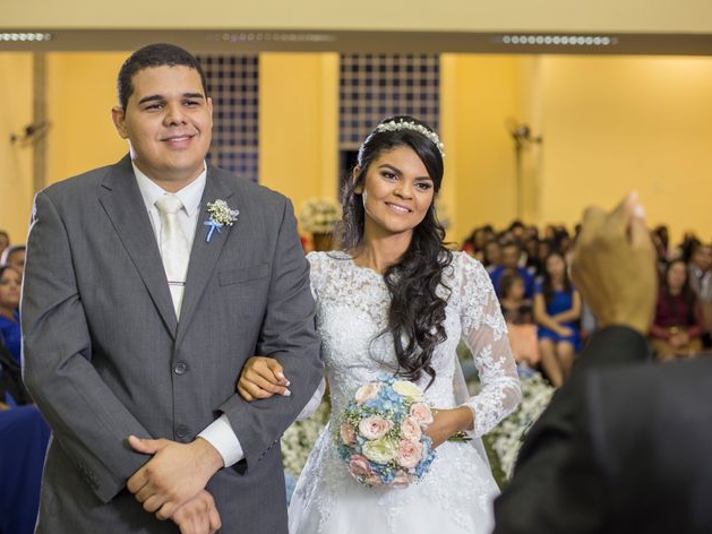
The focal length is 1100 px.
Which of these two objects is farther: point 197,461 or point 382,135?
point 382,135

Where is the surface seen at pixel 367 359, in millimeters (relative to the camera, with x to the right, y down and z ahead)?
(36, 295, 3521)

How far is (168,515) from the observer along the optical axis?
8.29ft

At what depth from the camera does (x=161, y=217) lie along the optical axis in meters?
2.82

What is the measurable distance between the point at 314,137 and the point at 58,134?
16.1 feet

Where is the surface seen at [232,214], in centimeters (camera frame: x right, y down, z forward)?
(-32, -13, 282)

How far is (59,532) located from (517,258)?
31.4 ft

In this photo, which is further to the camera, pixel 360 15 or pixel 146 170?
pixel 360 15

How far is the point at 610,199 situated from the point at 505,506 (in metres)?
17.4

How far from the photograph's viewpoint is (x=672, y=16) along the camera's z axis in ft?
36.8

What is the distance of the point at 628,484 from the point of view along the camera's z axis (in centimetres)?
122

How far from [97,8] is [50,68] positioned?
10.4 meters

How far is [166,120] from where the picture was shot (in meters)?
2.73

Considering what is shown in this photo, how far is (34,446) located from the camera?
4787 mm

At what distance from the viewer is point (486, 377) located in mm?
3519

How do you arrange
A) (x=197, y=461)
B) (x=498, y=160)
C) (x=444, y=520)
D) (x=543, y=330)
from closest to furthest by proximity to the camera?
(x=197, y=461), (x=444, y=520), (x=543, y=330), (x=498, y=160)

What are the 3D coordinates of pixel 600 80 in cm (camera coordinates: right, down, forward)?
(405, -308, 1823)

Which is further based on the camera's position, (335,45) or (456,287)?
(335,45)

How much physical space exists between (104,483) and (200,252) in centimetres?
60

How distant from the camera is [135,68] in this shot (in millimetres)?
2788

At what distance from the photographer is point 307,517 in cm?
350

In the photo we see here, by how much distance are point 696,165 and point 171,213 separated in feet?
53.5

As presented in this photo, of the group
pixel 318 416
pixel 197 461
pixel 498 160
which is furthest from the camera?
pixel 498 160
